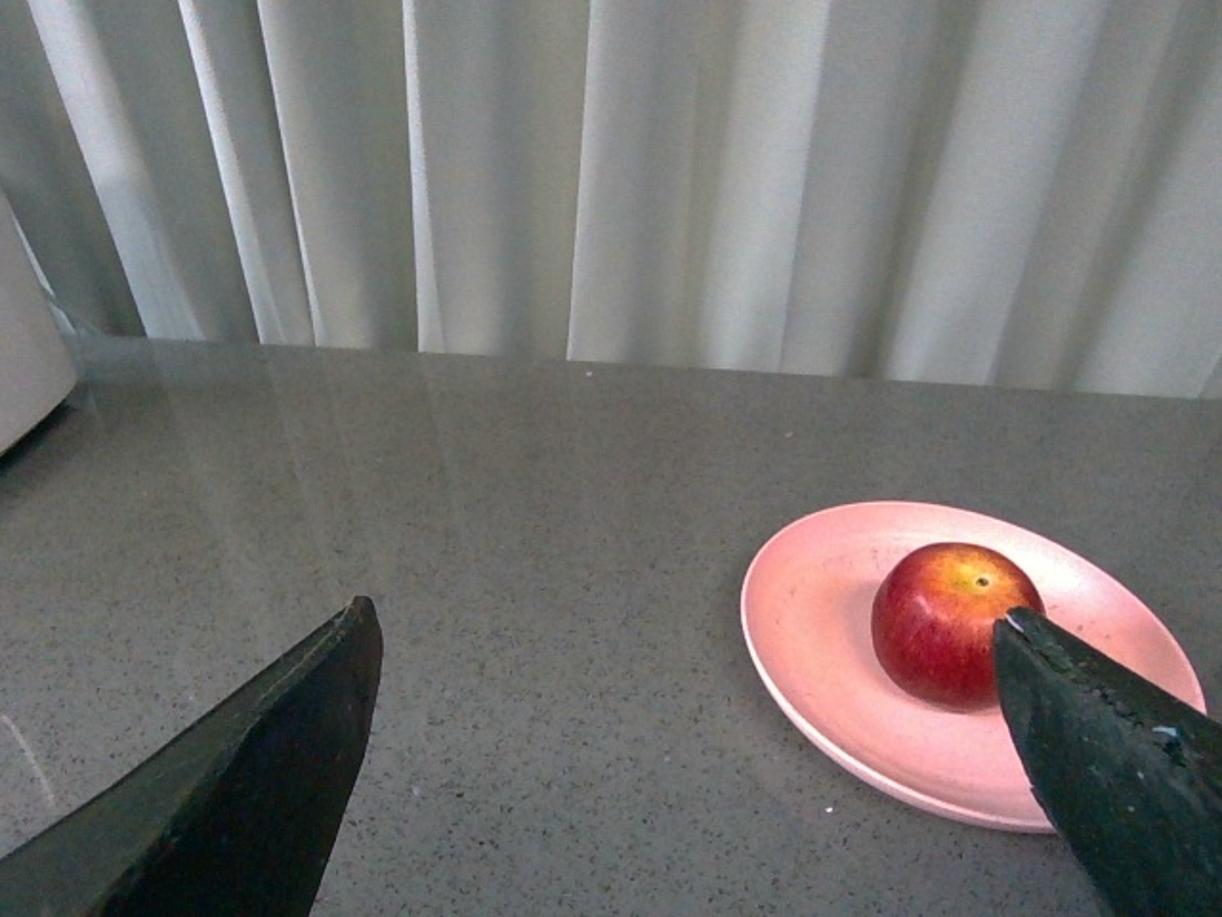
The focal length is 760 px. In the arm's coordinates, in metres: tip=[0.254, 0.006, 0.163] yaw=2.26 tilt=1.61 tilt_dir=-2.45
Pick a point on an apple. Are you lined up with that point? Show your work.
Apple: at (940, 602)
Spot straight below the gripper: below the image
Gap right in the image: about 0.150 m
Gap up in the image: about 0.206 m
Image right, in the arm's axes = (cos(yaw), sin(yaw)) = (cos(2.26), sin(2.26)) = (-0.636, 0.772)
Image up, in the arm's axes = (-sin(yaw), cos(yaw)) = (-0.772, -0.636)
Move = gap right * image right + gap up * image up = 0.150 * (-0.636, 0.772) + 0.206 * (-0.772, -0.636) = (-0.254, -0.015) m
Goal = tip + move = (0.254, 0.006) + (-0.254, -0.015) = (0.000, -0.009) m
Distance to move = sqrt((-0.254)^2 + (-0.015)^2) = 0.254 m
Lined up (within 0.02 m)? 0.254 >= 0.02, so no
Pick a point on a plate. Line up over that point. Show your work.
Plate: at (825, 602)
Spot straight below the gripper: below the image
Gap right in the image: about 0.124 m
Gap up in the image: about 0.281 m
Image right, in the arm's axes = (cos(yaw), sin(yaw)) = (cos(2.26), sin(2.26)) = (-0.636, 0.772)
Image up, in the arm's axes = (-sin(yaw), cos(yaw)) = (-0.772, -0.636)
Move = gap right * image right + gap up * image up = 0.124 * (-0.636, 0.772) + 0.281 * (-0.772, -0.636) = (-0.296, -0.083) m
Goal = tip + move = (0.254, 0.006) + (-0.296, -0.083) = (-0.042, -0.077) m
Distance to move = sqrt((-0.296)^2 + (-0.083)^2) = 0.307 m
Lined up already (within 0.02 m)? 0.307 >= 0.02, so no
